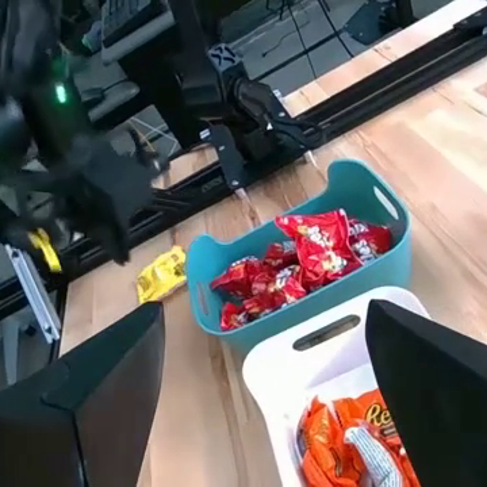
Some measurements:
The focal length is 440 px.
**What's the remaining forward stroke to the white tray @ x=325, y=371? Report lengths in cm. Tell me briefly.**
21.2 centimeters from the fingertips.

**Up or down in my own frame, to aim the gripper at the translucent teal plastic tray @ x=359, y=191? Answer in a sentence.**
Move down.

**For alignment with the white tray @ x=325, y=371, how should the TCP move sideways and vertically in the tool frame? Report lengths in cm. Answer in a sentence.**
Go 6.8 centimeters right and 17.4 centimeters down.

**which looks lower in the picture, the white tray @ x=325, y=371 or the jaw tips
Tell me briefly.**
The white tray @ x=325, y=371 is lower in the picture.

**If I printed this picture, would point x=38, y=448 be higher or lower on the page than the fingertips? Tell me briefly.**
In the picture, point x=38, y=448 appears lower than the fingertips.

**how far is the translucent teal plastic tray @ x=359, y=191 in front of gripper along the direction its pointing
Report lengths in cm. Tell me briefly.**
Around 34.1 centimeters forward.

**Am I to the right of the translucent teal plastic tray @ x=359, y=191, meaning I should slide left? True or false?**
False.

